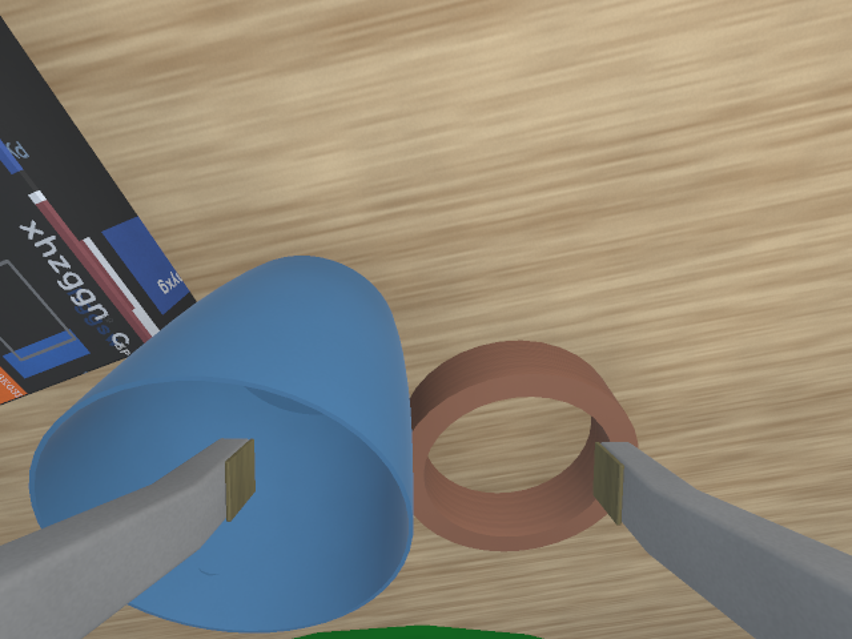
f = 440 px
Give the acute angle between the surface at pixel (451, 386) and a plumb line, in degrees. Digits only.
1
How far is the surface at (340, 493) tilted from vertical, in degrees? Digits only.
3
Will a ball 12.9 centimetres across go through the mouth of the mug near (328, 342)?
no
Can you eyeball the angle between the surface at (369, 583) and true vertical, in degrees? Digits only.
0
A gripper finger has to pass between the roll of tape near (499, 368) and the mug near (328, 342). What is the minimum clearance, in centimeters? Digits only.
1.1
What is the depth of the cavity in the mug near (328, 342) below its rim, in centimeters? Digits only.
8.0
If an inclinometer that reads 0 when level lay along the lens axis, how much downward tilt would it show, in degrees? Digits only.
63
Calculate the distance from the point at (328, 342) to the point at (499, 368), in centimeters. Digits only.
7.8
